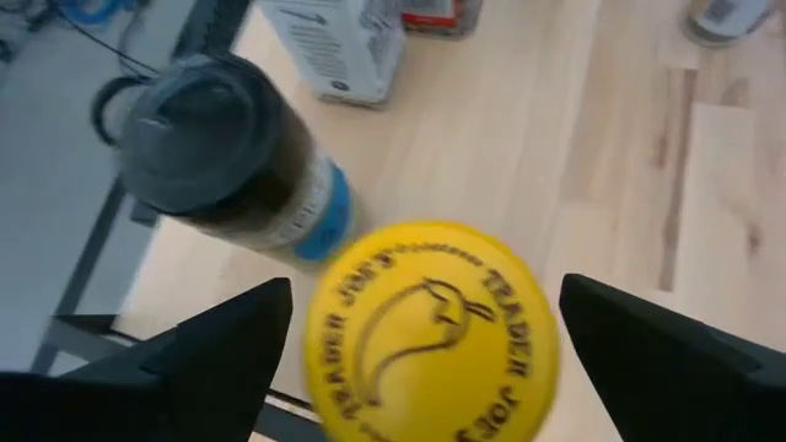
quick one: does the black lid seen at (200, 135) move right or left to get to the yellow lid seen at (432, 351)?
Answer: right
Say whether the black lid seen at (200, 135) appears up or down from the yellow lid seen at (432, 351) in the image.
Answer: up
